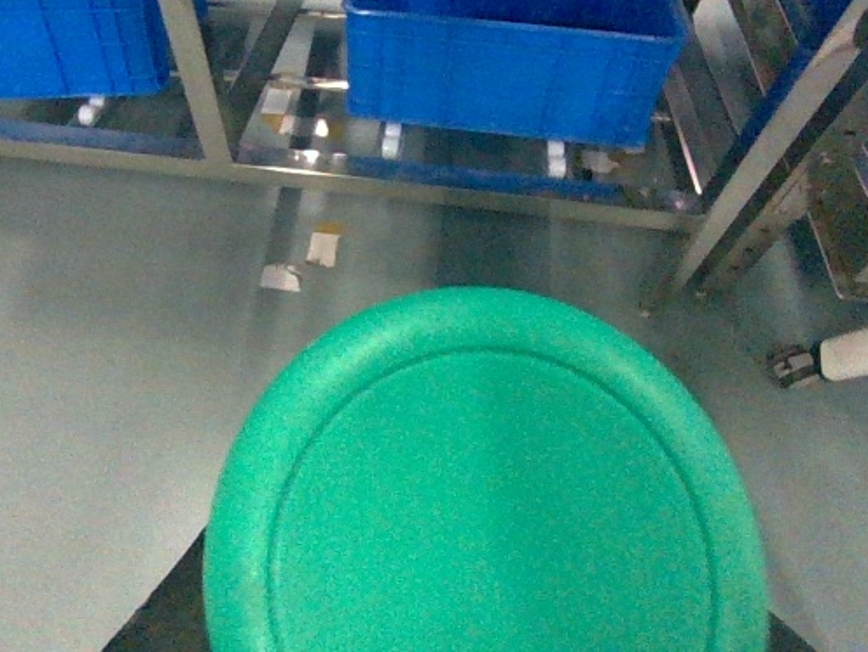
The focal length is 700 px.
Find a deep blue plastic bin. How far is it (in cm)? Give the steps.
Location: (440, 35)
Edge pixels: (349, 26), (676, 56)
Size in pixels = √((676 - 349)² + (56 - 26)²) = 328 px
Real size ≈ 41.0 cm
Depth = focal length · real size / size in pixels = 700 · 41.0 / 328 = 87.5 cm
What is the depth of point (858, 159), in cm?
83.6
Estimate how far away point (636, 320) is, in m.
1.115
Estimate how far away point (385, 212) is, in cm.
124.9
